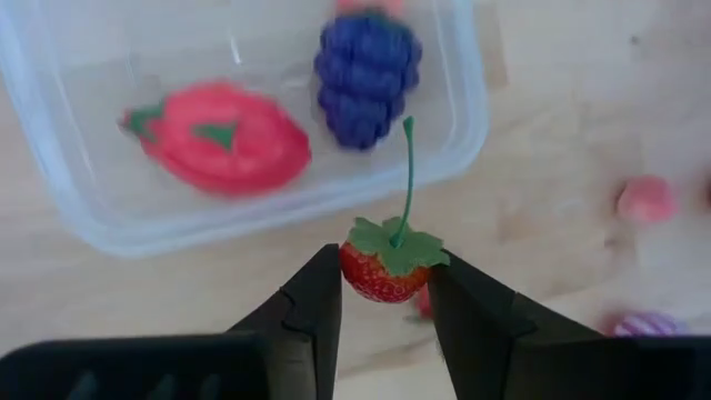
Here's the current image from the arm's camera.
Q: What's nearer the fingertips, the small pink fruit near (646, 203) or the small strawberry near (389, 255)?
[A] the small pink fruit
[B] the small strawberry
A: [B] the small strawberry
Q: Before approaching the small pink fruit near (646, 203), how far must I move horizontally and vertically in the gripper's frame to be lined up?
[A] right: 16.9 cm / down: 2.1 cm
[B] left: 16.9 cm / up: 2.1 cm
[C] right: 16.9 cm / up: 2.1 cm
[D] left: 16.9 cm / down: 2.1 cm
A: [A] right: 16.9 cm / down: 2.1 cm
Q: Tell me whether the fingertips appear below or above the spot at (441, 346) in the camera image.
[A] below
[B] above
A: [B] above
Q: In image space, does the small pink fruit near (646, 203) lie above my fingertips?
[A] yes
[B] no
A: [A] yes
